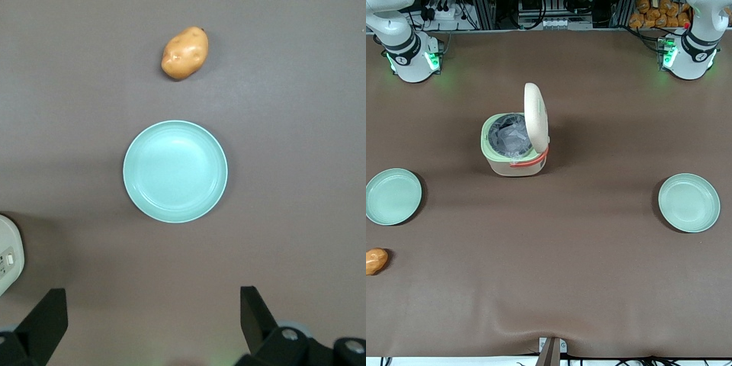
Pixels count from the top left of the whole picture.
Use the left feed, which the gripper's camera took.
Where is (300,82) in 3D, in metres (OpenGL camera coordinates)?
(0.221, 0.189, -0.556)

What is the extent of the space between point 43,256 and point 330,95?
66.5 centimetres

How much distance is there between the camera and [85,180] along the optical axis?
58.9 centimetres

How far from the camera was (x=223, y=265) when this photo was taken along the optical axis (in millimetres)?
629

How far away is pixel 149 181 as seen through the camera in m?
0.579

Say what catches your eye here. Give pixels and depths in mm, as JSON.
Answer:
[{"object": "green plate", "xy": [176, 171], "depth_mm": 577}]

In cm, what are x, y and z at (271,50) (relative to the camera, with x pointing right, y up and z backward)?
(16.2, 24.5, -54.3)

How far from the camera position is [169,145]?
1.857ft

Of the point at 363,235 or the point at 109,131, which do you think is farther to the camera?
the point at 363,235

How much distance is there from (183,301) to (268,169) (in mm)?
338

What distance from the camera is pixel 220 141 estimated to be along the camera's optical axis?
0.576m

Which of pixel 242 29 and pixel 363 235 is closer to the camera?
pixel 242 29

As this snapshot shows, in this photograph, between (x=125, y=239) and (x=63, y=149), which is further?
(x=125, y=239)

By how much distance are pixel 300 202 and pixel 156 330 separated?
42.4 centimetres

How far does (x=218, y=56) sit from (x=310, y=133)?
228 millimetres

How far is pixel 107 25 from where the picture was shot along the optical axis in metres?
0.532

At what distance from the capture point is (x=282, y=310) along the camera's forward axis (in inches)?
25.65

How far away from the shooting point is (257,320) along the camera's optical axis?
108 millimetres
